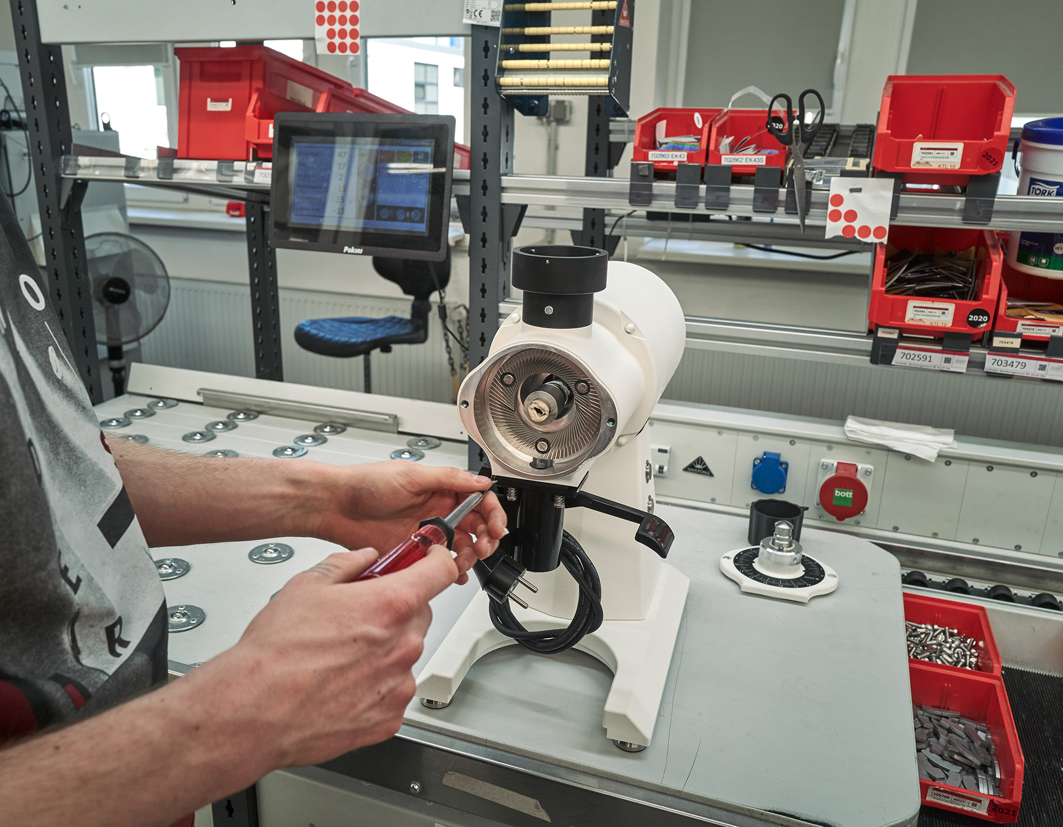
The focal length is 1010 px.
Pixel (799,710) lies at roughly 45 in from the camera.
The depth of the red handled screwdriver is 37 in.
The distance from the camera to the scissors comes out to 60 in.
The actual distance between the scissors at (796,138) and the red handled screwdriver at (423,540) is close to 37 in.
Between pixel (1061,593) and the grinder body white housing, the one lying at greater depth is pixel (1061,593).
Seen from the camera, of pixel (643,653) and pixel (540,19) the further one is pixel (540,19).
Taking depth into account, the grinder body white housing at (612,474) and pixel (799,710) are 13 in apart.
